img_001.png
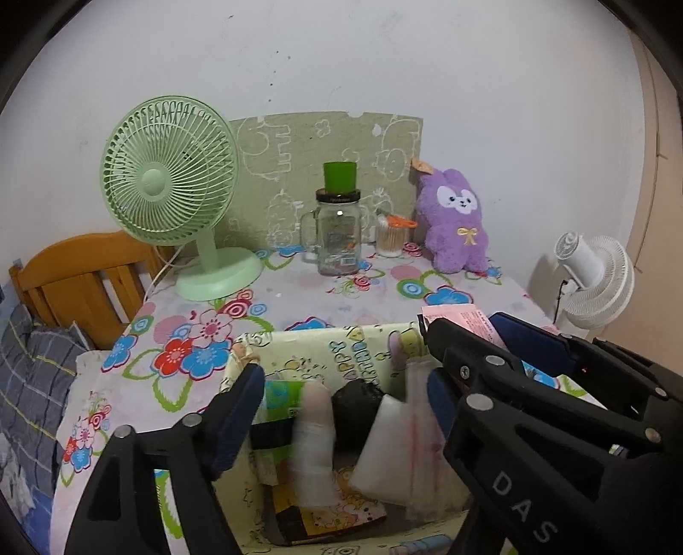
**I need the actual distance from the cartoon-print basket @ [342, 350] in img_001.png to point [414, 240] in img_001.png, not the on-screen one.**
Best guess: 42.9cm.

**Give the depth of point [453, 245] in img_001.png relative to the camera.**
44.0cm.

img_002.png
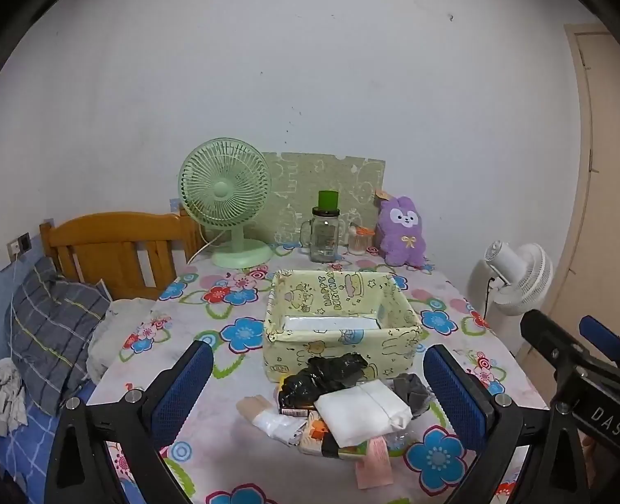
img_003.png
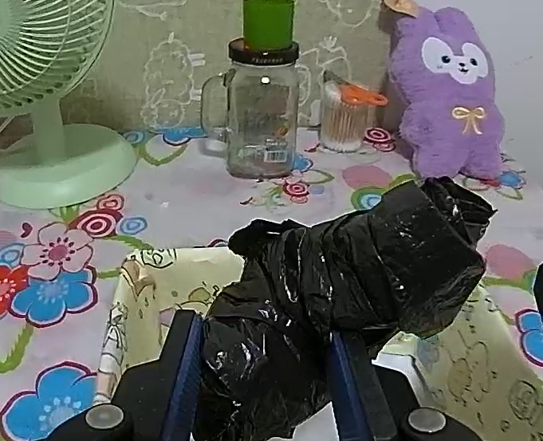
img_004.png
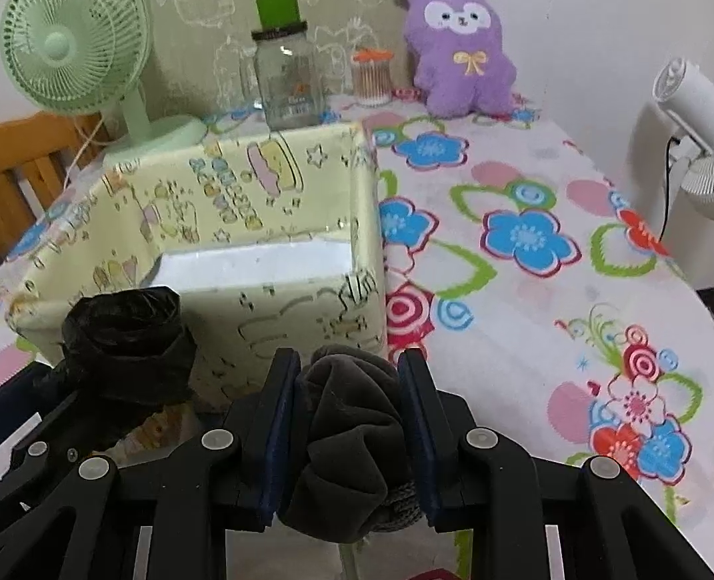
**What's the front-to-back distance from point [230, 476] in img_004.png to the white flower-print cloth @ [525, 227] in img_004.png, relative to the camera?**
Approximately 24.4cm.

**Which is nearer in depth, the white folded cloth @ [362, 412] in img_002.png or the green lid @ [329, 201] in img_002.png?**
Looks like the white folded cloth.

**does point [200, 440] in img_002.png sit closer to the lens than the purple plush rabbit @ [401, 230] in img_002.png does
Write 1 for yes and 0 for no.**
1

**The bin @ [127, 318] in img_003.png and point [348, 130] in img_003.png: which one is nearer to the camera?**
The bin @ [127, 318] in img_003.png, it seems.

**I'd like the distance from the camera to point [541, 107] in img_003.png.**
It's about 68.0cm away.

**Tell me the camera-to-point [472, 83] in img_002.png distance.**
59.5cm or so.

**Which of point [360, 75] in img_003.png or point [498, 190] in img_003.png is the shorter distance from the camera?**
The closer one is point [498, 190] in img_003.png.

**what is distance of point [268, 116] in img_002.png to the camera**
66.2cm.

